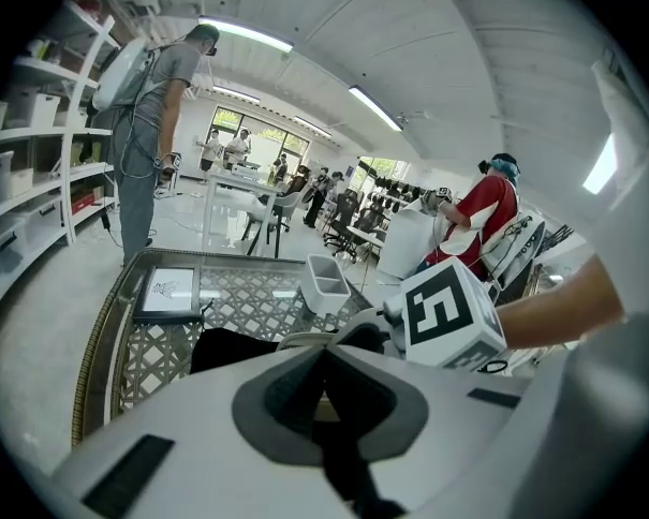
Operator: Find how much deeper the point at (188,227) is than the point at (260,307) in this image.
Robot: Approximately 137 cm
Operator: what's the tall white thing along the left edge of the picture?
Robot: it's a shelving unit with bins and other stuff on it.
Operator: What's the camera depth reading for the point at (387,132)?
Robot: Approximately 288 cm
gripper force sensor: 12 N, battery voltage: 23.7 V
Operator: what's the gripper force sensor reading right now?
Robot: 12 N
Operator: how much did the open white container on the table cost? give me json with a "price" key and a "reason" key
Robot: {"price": null, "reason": "can't tell the price from a photo"}
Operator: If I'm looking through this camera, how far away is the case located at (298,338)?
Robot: Approximately 23 cm
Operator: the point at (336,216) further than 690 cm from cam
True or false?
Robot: False
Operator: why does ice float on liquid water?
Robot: ice is less dense than liquid water because its molecules spread out into an open crystal structure when it freezes.
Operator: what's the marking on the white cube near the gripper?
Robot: it has a bold black and white square pattern, like a fiducial marker.
